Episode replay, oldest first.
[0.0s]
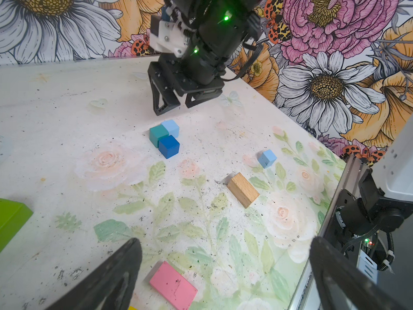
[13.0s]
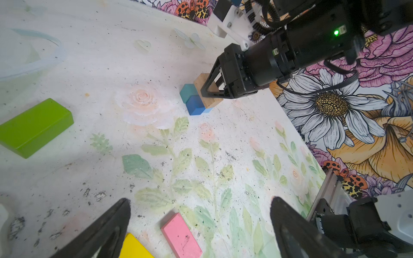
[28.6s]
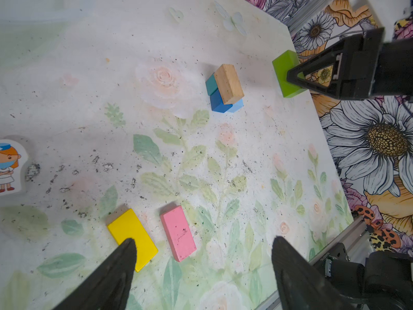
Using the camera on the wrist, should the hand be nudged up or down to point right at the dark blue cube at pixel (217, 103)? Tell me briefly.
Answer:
Direction: up.
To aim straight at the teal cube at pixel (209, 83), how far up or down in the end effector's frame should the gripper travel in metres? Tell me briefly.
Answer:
Roughly 0.041 m up.
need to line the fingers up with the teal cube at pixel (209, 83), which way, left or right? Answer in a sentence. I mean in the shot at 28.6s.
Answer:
I'd say right.
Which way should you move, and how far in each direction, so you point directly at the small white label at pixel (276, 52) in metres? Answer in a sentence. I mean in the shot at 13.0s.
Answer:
The move is 0.096 m to the right and 0.082 m up.
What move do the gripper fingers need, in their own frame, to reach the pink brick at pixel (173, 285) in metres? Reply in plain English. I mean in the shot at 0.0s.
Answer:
0.070 m to the left, 0.170 m down and 0.071 m forward, relative to the hand.
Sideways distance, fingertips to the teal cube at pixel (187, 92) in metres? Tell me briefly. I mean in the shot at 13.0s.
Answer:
Approximately 0.027 m to the left.
